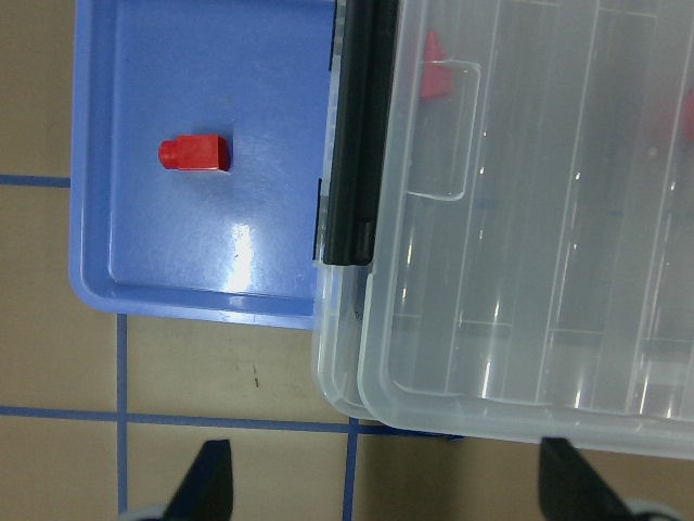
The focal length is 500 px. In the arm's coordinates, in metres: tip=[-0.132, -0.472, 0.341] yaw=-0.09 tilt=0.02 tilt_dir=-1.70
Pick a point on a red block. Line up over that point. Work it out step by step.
Red block: at (189, 152)
Where the gripper would land: (362, 278)
Offset right in the picture ≈ -0.158 m
Offset up in the picture ≈ 0.121 m
Picture right, in the arm's axes = (cos(yaw), sin(yaw)) = (cos(-0.09), sin(-0.09)) = (0.996, -0.090)
Picture up, in the arm's axes = (-sin(yaw), cos(yaw)) = (0.090, 0.996)
Move = offset right × picture right + offset up × picture up = -0.158 × (0.996, -0.090) + 0.121 × (0.090, 0.996) = (-0.146, 0.135) m
Goal = tip + move = (-0.132, -0.472) + (-0.146, 0.135) = (-0.278, -0.337) m
Distance to move = √((-0.146)² + 0.135²) = 0.199 m
Lined up already (within 0.02 m)? 0.199 ≥ 0.02, so no
